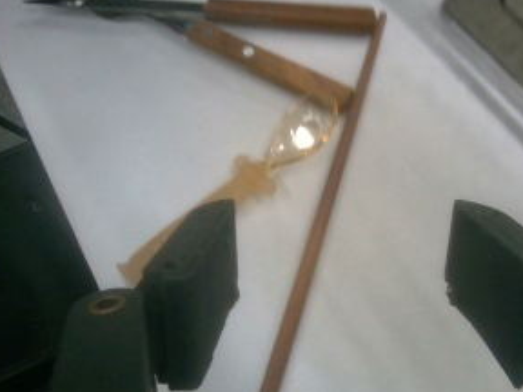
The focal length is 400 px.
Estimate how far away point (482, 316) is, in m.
0.09
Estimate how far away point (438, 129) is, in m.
0.21
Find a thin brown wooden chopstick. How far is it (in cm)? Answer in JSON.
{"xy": [300, 291], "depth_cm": 18.2}
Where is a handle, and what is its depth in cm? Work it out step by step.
Position in the image: (316, 17)
Edges: (206, 9), (374, 21)
Size in the image = sqrt((374 - 206)^2 + (21 - 9)^2) = 168 px
True size ≈ 9.6 cm
Depth = focal length * true size / size in the image = 400 * 9.6 / 168 = 22.9 cm
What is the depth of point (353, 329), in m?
0.18
